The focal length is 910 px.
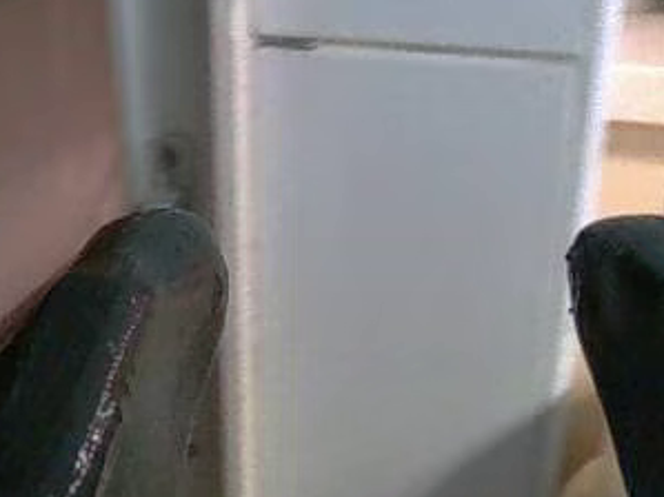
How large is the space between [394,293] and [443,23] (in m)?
0.117

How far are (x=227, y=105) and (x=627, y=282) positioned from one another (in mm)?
269

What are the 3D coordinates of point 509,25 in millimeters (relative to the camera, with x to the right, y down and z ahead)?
(64, -81, 323)

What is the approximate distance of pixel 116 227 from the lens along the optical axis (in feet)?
0.304

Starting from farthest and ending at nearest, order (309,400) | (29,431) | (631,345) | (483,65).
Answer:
(309,400) → (483,65) → (631,345) → (29,431)

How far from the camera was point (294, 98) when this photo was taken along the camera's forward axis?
1.143ft

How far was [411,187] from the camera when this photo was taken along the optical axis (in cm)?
35.9

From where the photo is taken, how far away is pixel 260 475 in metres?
0.437

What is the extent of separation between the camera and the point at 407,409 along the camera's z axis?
0.409 meters

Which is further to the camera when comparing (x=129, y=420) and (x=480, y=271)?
(x=480, y=271)

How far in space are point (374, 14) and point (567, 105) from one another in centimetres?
7.9

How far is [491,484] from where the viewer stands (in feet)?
1.381

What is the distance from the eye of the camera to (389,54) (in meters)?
0.335

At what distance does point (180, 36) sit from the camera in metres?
0.336

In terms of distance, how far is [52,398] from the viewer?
6.6 centimetres

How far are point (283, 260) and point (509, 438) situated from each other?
0.129m

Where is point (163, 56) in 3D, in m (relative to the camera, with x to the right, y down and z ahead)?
(-0.065, -0.073, 0.339)

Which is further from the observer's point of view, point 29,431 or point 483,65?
point 483,65

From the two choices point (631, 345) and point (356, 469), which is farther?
point (356, 469)

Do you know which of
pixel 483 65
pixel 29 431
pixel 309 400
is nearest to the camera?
pixel 29 431

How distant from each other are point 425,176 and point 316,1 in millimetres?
81

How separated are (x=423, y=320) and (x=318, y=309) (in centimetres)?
4.5

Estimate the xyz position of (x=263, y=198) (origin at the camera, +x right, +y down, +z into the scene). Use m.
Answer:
(-0.028, -0.020, 0.368)
